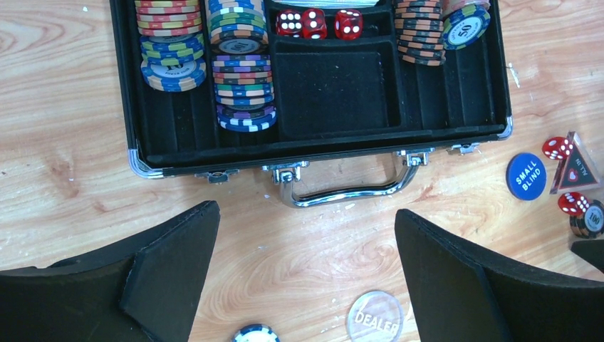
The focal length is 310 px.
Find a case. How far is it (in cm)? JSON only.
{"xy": [365, 103], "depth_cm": 25.7}
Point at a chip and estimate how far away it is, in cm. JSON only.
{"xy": [466, 23], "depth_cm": 25.1}
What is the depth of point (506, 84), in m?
0.261
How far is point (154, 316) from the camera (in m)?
0.089
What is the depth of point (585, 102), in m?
0.331
